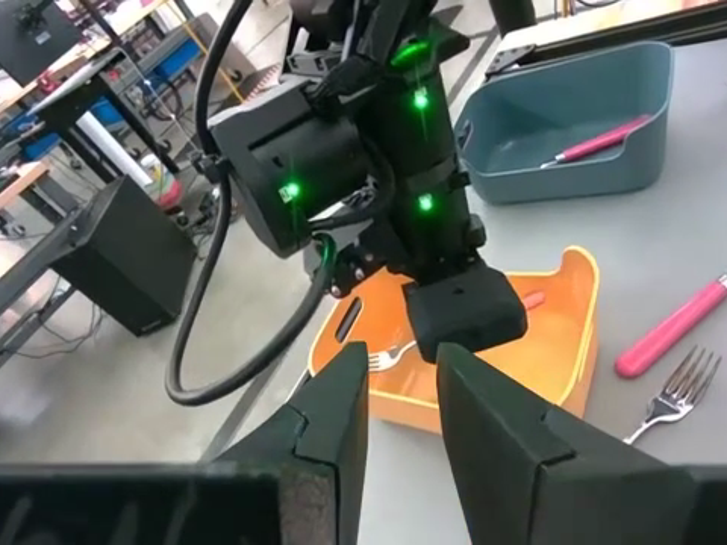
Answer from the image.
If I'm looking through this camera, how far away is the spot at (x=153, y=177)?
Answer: 342 centimeters
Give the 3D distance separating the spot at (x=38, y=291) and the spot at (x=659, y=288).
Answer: 330 centimeters
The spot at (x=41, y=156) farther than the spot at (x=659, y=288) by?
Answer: 279 centimeters
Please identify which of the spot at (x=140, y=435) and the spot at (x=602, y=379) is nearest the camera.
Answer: the spot at (x=602, y=379)
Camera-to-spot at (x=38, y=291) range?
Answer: 287 centimeters
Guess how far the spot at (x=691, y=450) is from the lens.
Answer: 30 centimeters
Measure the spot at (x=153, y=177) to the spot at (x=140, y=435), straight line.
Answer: 208 centimeters
